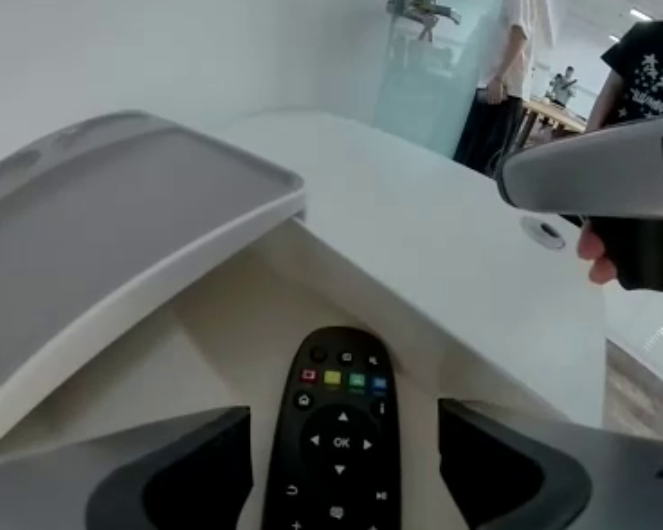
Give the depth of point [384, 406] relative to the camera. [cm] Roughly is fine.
Roughly 11 cm from the viewpoint.
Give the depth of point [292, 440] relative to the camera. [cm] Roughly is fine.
Roughly 10 cm from the viewpoint.
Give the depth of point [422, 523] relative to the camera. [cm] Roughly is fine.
Roughly 9 cm from the viewpoint.
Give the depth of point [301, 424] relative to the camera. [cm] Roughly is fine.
Roughly 10 cm from the viewpoint.
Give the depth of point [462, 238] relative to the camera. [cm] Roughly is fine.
Roughly 26 cm from the viewpoint.
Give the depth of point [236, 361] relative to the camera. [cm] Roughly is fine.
Roughly 13 cm from the viewpoint.
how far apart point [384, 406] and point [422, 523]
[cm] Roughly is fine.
Around 6 cm, point to point.
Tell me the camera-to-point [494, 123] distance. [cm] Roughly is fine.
About 122 cm.
